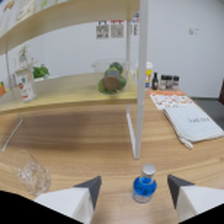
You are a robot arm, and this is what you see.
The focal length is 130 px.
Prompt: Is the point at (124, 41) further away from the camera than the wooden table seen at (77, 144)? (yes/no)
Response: yes

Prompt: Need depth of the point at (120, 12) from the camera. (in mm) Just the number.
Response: 202

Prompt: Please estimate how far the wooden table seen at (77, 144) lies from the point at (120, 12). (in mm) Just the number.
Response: 346

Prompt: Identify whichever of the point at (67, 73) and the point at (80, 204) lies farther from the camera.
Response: point at (67, 73)

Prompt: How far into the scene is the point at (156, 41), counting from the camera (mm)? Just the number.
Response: 1698

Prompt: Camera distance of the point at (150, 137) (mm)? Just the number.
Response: 350

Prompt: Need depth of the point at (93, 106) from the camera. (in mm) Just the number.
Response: 529

